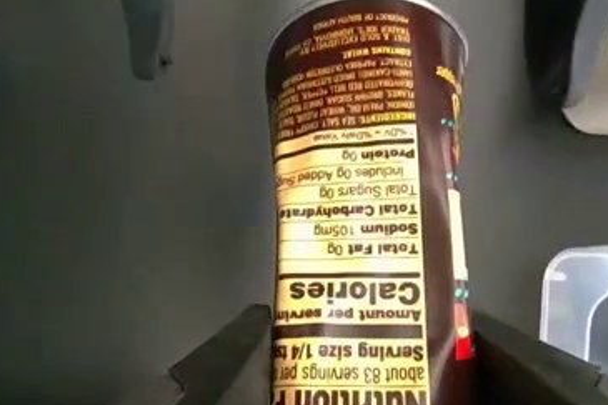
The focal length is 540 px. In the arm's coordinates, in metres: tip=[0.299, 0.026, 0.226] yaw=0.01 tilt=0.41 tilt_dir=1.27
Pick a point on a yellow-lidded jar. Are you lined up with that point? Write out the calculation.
Yellow-lidded jar: pixel (362, 219)
Spot straight below the gripper: (371, 326)
Offset right in the image ≈ -0.005 m
Offset up in the image ≈ 0.021 m
Image right, in the arm's axes = (cos(yaw), sin(yaw)) = (cos(0.01), sin(0.01)) = (1.000, 0.010)
Image up, in the arm's axes = (-sin(yaw), cos(yaw)) = (-0.010, 1.000)
Move = offset right × image right + offset up × image up = -0.005 × (1.000, 0.010) + 0.021 × (-0.010, 1.000) = (-0.005, 0.021) m
Goal = tip + move = (0.299, 0.026) + (-0.005, 0.021) = (0.294, 0.047) m
Length of the move = √((-0.005)² + 0.021²) = 0.022 m
Lined up (within 0.02 m)? 0.022 ≥ 0.02, so no
